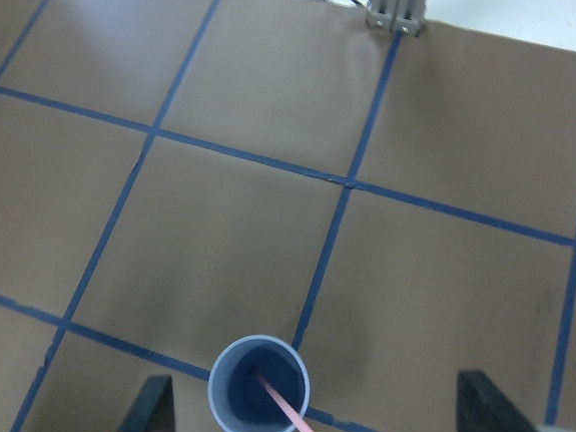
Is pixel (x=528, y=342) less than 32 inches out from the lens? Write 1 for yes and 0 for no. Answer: 1
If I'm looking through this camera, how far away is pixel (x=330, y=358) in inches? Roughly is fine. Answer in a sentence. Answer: The depth is 18 inches.
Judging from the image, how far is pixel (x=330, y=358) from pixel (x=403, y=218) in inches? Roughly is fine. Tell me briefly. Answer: Close to 7 inches.
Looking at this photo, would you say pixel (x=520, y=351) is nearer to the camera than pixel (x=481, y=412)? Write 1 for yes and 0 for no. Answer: 0
